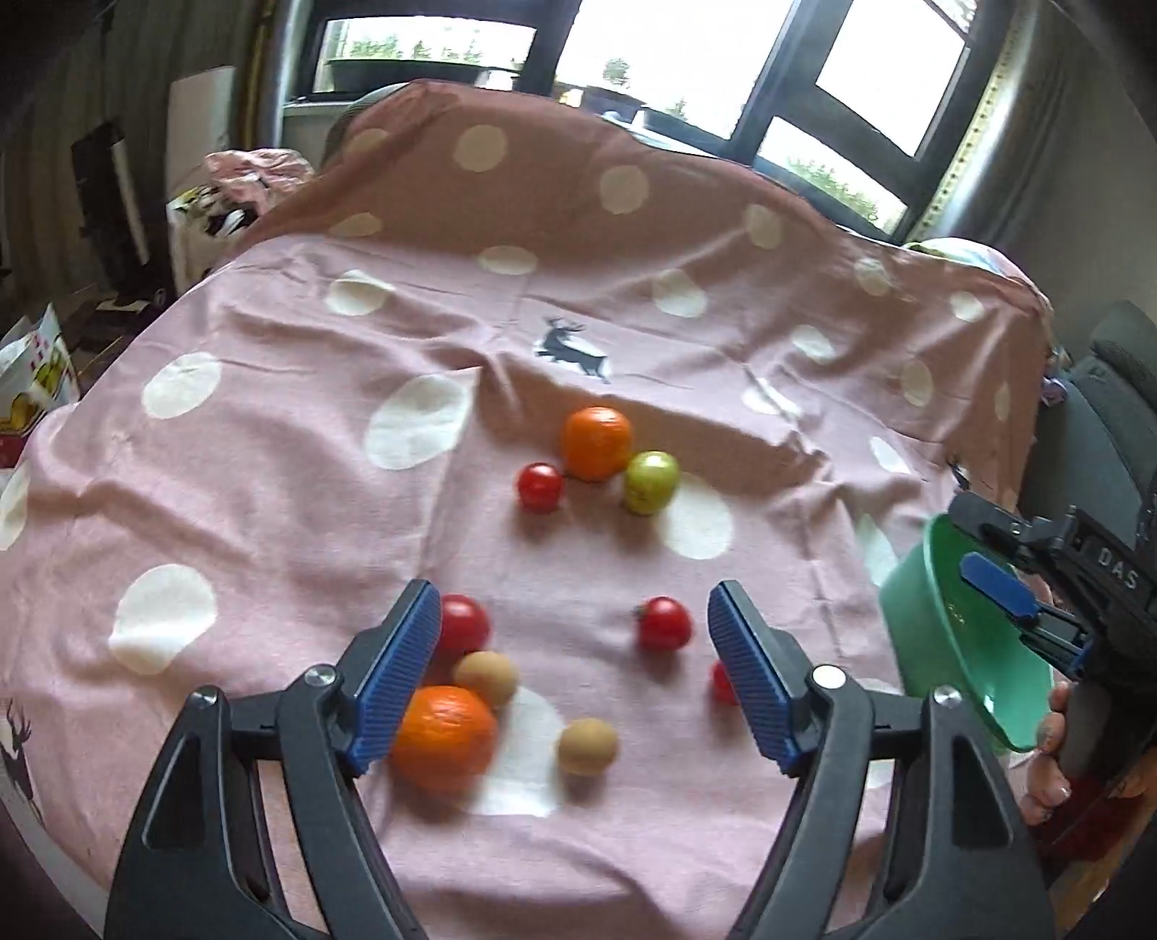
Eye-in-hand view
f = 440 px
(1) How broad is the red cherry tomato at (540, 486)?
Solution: 0.025 m
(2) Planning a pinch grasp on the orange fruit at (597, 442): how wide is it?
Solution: 0.042 m
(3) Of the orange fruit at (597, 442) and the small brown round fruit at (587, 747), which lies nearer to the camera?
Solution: the small brown round fruit
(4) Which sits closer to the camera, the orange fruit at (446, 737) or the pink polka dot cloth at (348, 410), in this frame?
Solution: the orange fruit
